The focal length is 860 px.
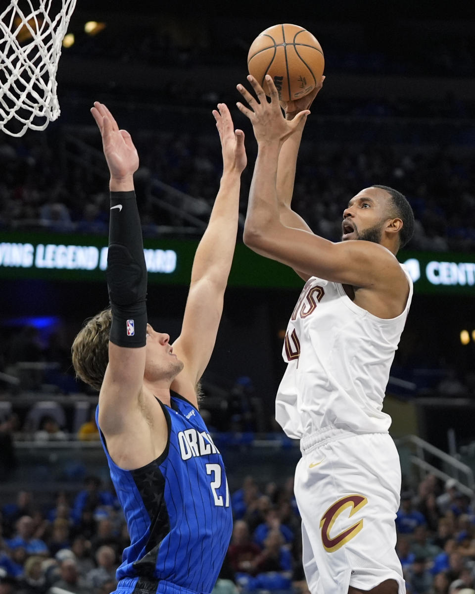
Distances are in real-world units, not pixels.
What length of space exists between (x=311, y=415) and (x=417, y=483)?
410 inches

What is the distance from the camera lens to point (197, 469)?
3.05 metres

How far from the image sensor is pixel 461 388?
58.7 ft

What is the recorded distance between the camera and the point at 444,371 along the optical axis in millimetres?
19547

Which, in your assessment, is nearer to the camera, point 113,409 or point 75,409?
point 113,409

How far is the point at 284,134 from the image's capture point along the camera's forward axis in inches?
140

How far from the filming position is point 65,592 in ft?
26.4

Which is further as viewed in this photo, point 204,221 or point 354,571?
point 204,221

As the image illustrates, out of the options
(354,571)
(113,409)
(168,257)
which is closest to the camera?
(113,409)

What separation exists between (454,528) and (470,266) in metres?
7.43

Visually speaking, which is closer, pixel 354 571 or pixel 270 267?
pixel 354 571

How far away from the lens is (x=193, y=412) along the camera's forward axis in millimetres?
3305

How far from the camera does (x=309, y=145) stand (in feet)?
69.6

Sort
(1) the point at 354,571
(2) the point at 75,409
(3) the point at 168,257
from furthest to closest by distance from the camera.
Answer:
(3) the point at 168,257 → (2) the point at 75,409 → (1) the point at 354,571

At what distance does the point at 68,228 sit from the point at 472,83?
14183 mm

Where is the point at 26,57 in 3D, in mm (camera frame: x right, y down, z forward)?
(-972, -1104, 3949)

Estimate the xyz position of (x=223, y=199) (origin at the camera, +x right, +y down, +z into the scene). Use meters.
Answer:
(-0.06, -0.45, 3.95)

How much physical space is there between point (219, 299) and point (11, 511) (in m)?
7.66

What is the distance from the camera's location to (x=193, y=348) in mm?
3623

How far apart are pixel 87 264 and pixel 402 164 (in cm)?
923

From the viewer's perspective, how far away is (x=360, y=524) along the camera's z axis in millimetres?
3420

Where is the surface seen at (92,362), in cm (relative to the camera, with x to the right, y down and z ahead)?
(-53, 24, 312)

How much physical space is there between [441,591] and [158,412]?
733 centimetres
